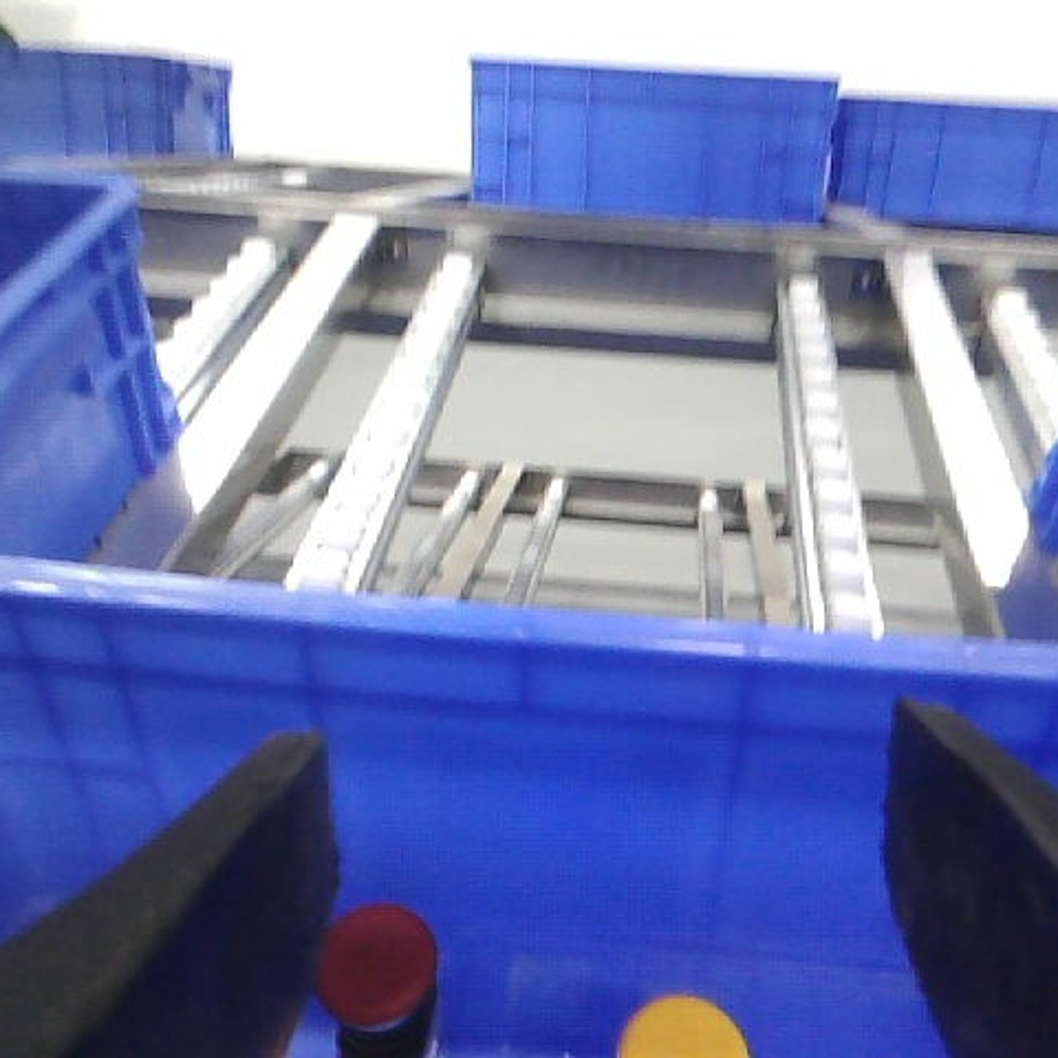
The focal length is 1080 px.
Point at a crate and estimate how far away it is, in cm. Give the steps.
Location: (571, 137)
Endpoints: (475, 132), (827, 153)
Apparent size = sqrt((827 - 475)^2 + (153 - 132)^2) = 353 px
Physical size ≈ 37.0 cm
Depth = focal length * physical size / apparent size = 1080 * 37.0 / 353 = 113.2 cm
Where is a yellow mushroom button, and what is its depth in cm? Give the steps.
Location: (677, 1026)
Endpoints: (627, 1026), (737, 1026)
Apparent size = 737 - 627 = 110 px
Physical size ≈ 3.2 cm
Depth = focal length * physical size / apparent size = 1080 * 3.2 / 110 = 31.4 cm
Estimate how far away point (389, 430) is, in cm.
69.5
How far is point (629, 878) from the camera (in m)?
0.39
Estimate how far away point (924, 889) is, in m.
0.11
